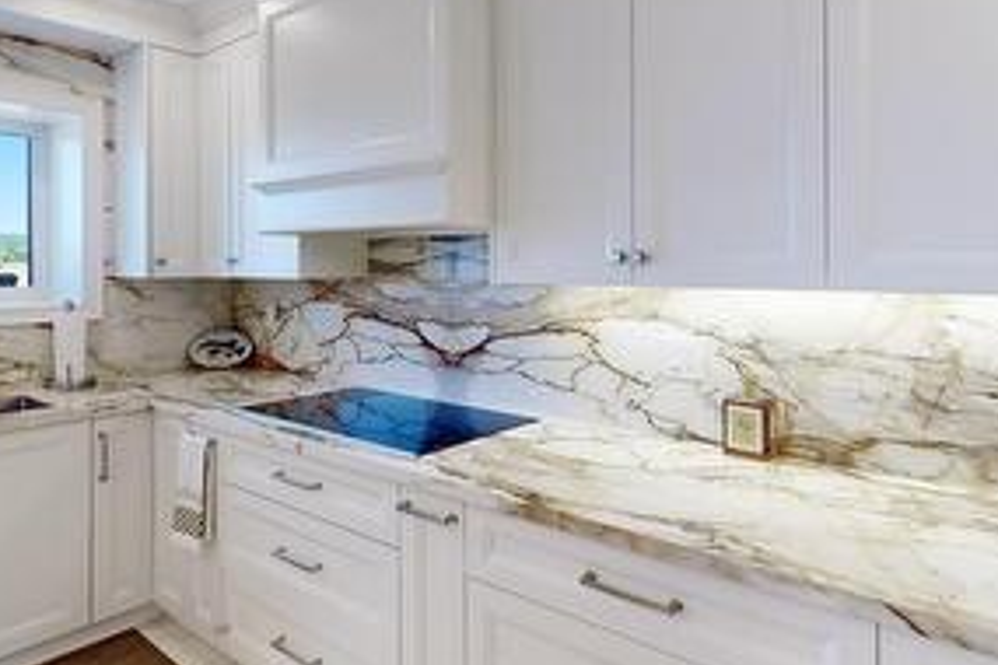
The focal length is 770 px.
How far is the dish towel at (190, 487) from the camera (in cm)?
238.7
